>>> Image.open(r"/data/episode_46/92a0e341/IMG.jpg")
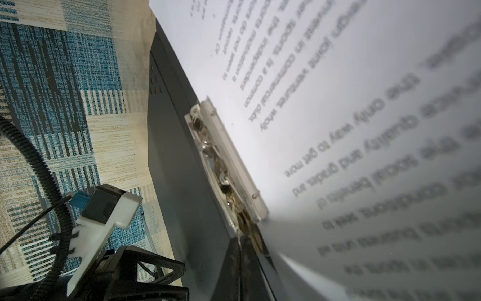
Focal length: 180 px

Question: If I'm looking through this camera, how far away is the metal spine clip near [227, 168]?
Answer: It's 0.103 m away.

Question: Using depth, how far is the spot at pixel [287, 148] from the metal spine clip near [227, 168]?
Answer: About 0.044 m, straight-line.

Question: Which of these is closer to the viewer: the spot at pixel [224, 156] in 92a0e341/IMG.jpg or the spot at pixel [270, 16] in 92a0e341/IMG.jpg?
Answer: the spot at pixel [270, 16] in 92a0e341/IMG.jpg

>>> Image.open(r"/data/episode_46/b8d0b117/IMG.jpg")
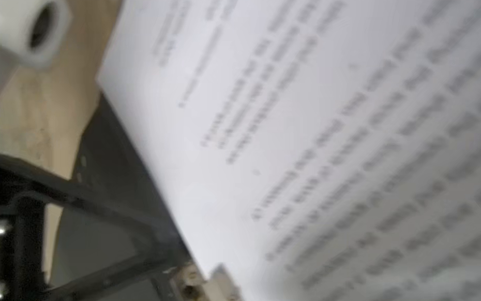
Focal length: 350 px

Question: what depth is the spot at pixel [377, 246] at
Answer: Estimated at 0.090 m.

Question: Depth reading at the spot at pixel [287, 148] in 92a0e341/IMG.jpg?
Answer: I'd say 0.068 m.

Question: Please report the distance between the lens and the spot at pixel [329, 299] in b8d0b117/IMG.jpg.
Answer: Approximately 0.101 m.

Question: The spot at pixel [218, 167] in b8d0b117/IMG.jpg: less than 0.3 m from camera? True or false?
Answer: True

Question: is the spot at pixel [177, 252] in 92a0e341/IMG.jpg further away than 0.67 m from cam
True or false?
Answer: False

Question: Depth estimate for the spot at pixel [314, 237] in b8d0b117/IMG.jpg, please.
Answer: Close to 0.102 m.

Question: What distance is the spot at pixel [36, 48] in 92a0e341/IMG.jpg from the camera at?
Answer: The depth is 0.451 m.

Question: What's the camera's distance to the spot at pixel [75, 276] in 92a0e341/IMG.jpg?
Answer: The spot at pixel [75, 276] in 92a0e341/IMG.jpg sits about 0.188 m away.

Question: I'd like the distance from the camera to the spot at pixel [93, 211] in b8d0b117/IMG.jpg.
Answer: I'd say 0.135 m.

